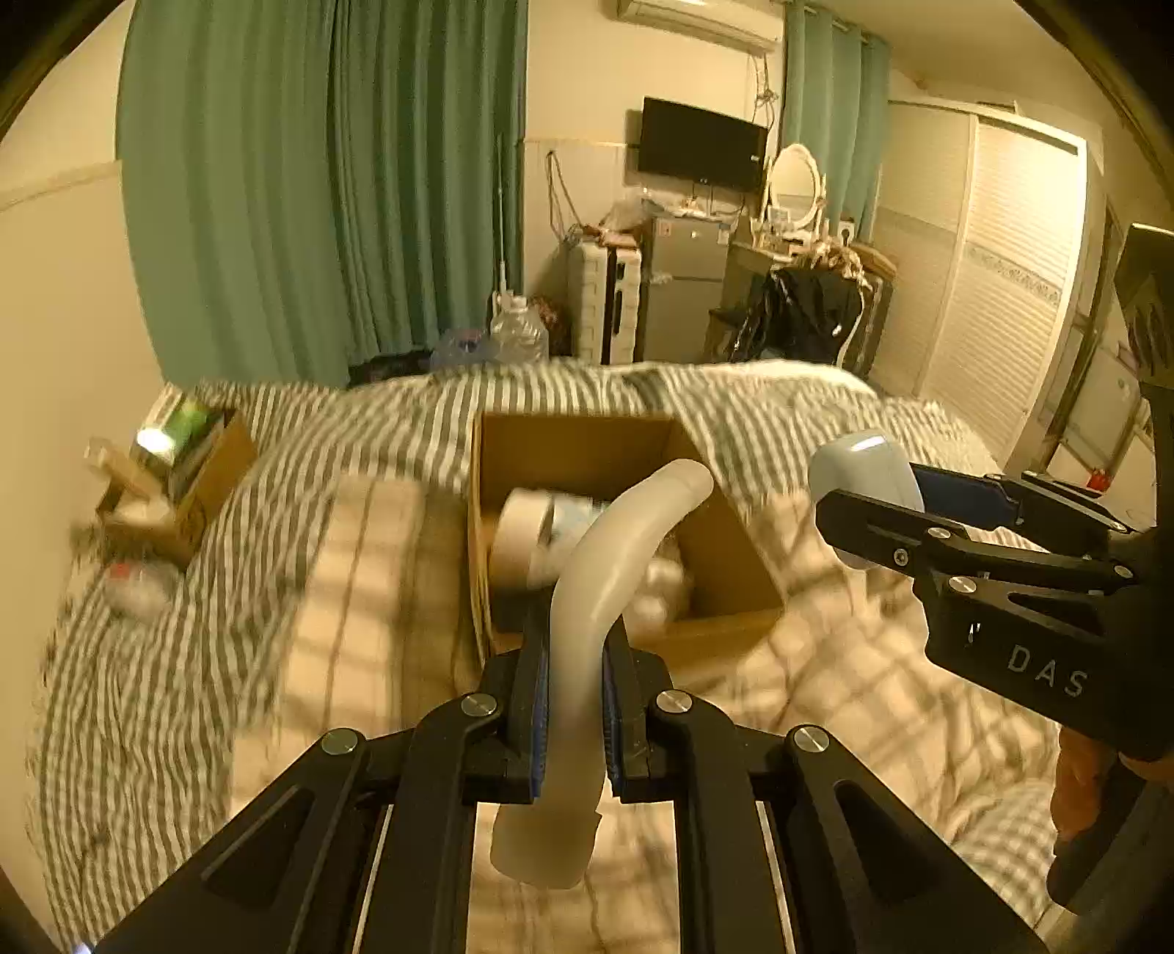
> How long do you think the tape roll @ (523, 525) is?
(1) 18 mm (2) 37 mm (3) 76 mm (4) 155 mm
(3)
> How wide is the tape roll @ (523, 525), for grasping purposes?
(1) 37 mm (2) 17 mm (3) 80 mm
(1)
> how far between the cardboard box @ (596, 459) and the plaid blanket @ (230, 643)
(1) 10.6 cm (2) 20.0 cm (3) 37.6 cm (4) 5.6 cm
(3)
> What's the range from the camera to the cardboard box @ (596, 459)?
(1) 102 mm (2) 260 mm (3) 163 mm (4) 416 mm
(4)
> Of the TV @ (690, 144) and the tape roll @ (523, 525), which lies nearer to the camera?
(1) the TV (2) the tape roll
(2)
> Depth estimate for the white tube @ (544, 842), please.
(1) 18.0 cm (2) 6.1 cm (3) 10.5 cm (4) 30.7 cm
(3)
